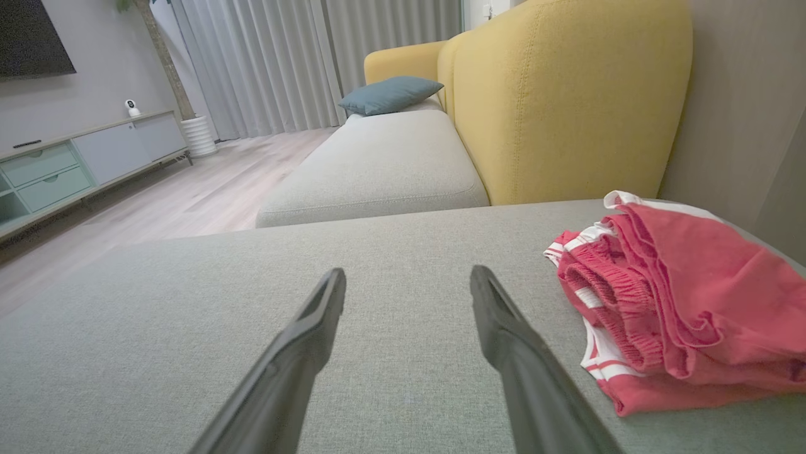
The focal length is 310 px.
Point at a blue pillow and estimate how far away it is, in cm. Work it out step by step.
Location: (390, 95)
Opposite edges: (346, 109), (435, 82)
Size in pixels = √((435 - 346)² + (109 - 82)²) = 93 px
Real size ≈ 52.6 cm
Depth = focal length · real size / size in pixels = 310 · 52.6 / 93 = 175.3 cm
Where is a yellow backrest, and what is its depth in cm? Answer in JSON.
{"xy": [563, 95], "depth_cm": 50.3}
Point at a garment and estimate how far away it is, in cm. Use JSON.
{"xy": [687, 297], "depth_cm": 19.9}
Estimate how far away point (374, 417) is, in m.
0.226
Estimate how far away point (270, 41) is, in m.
3.256
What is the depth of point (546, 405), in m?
0.064
